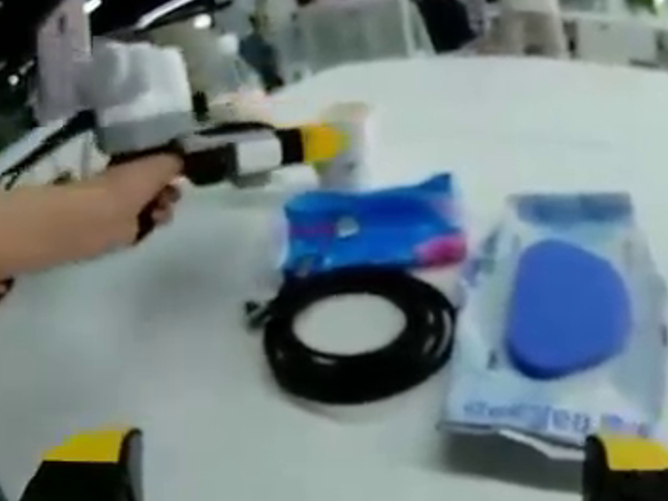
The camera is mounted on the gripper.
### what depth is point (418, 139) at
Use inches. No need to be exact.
I'd say 19in.

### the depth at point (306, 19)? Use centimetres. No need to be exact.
Close to 145cm.

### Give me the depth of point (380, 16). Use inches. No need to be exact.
It's roughly 55in from the lens.

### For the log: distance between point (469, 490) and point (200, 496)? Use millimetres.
My estimate is 128mm.

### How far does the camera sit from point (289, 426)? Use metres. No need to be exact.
About 0.19m from the camera.

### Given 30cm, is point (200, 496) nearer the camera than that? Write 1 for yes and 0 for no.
1

